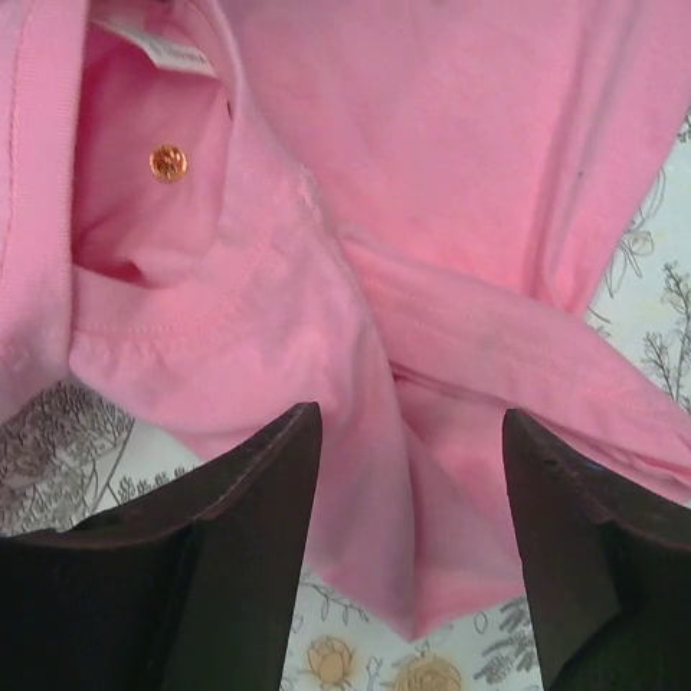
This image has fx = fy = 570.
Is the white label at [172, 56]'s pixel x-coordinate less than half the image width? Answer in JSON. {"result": "yes"}
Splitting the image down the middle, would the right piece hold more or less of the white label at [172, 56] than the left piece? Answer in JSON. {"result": "less"}
